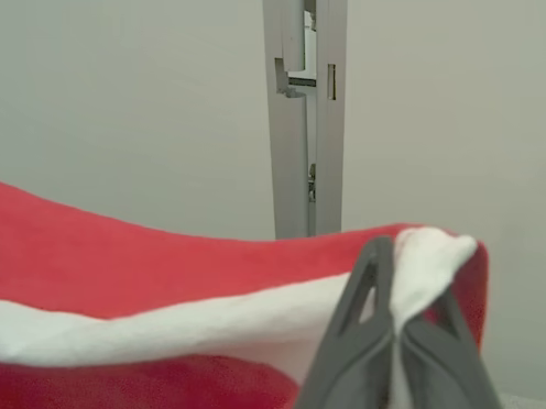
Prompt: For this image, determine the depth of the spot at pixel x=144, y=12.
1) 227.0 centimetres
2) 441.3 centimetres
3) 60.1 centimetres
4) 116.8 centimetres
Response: 3

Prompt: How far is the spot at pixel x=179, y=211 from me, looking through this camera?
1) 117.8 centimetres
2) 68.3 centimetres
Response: 2

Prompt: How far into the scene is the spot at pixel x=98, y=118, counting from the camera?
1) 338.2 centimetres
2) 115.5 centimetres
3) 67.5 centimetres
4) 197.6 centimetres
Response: 3

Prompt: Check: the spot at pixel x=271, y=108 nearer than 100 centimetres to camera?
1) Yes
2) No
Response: 1

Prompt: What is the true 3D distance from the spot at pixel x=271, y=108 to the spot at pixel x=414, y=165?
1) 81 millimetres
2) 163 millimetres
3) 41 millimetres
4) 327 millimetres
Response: 2

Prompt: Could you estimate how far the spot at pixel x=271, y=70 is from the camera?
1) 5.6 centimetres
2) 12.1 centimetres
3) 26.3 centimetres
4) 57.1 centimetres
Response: 4

